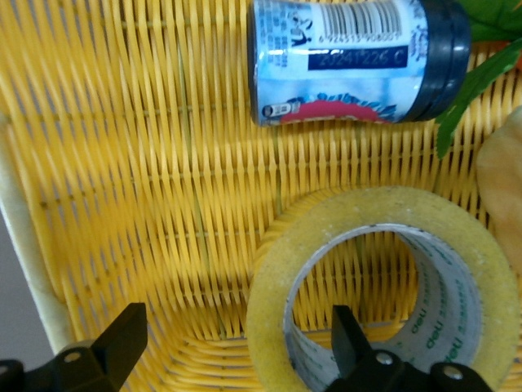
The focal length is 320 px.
Operator: How far do I need to slide sideways to line up with the tape, in inches? Number only. Positive means right.
Robot: 3.9
Operator: What's the offset between my fingertips and the yellow basket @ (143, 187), per axis of my own frame, in inches? Number only. Count right and down and forward as positive.
Robot: (-2.0, -2.5, 0.3)
Operator: Quick one: depth of the tape, in inches? Number only.
Robot: 5.4
